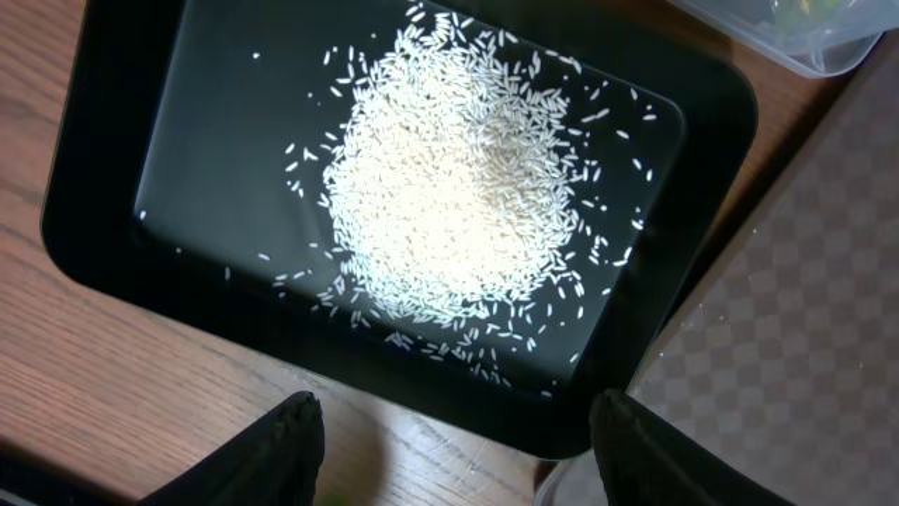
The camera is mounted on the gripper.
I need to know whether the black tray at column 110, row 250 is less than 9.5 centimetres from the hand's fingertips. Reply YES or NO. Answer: NO
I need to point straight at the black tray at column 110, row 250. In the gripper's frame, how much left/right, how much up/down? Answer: left by 17.1 centimetres / down by 2.6 centimetres
